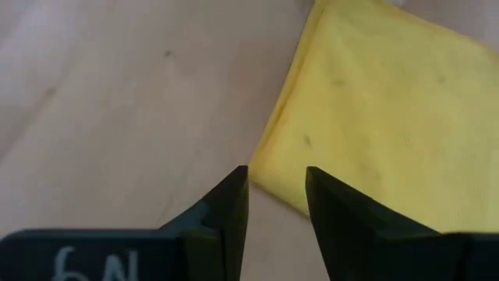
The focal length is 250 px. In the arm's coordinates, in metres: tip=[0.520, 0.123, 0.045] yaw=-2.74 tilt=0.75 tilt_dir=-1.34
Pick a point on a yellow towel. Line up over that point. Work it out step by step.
Yellow towel: pixel (385, 117)
Going straight down, the gripper lands at: (255, 200)
Error right in the image ≈ 0.099 m
Error up in the image ≈ 0.063 m
Image right, in the arm's axes = (cos(yaw), sin(yaw)) = (cos(-2.74), sin(-2.74)) = (-0.920, -0.391)
Image up, in the arm's axes = (-sin(yaw), cos(yaw)) = (0.391, -0.920)
Move = error right × image right + error up × image up = 0.099 × (-0.920, -0.391) + 0.063 × (0.391, -0.920) = (-0.066, -0.097) m
New position = tip + move = (0.520, 0.123) + (-0.066, -0.097) = (0.454, 0.026) m
Length of the move = √((-0.066)² + (-0.097)²) = 0.117 m
Already lined up (within 0.02 m)? 0.117 ≥ 0.02, so no
